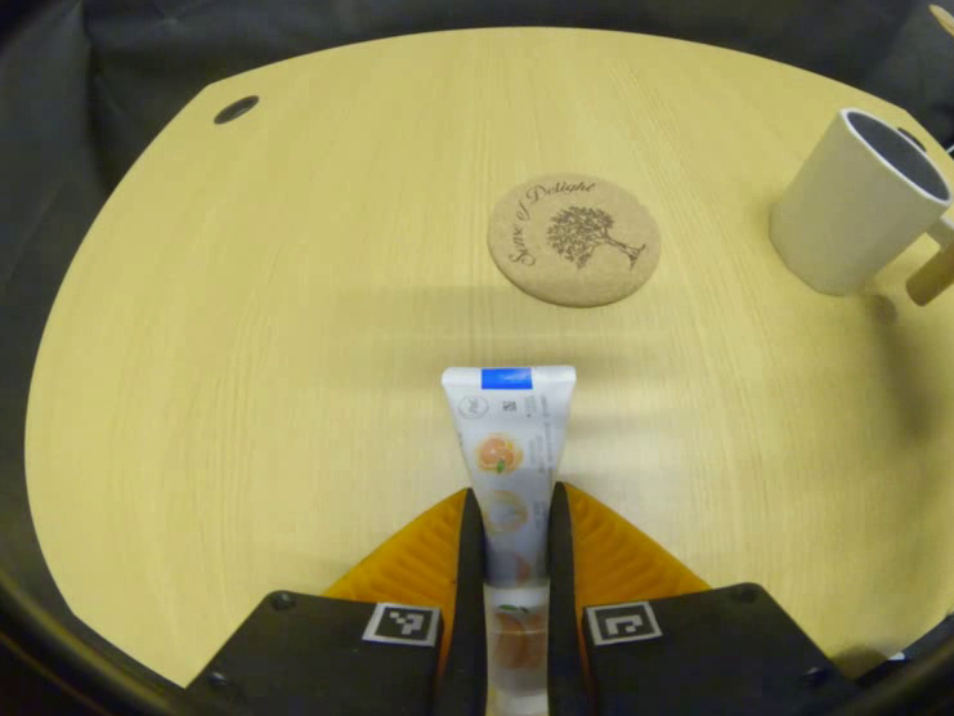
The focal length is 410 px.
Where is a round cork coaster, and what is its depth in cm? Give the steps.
Position in the image: (574, 229)
Edge pixels: (488, 240), (659, 240)
Size in pixels = 659 − 488 = 171 px
Actual size ≈ 10.0 cm
Distance from the camera = focal length × actual size ÷ size in pixels = 410 × 10.0 ÷ 171 = 24.0 cm
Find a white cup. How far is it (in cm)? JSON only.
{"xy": [850, 227], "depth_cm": 16.2}
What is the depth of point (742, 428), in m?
0.174
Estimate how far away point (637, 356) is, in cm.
19.5
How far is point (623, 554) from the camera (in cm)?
9.5
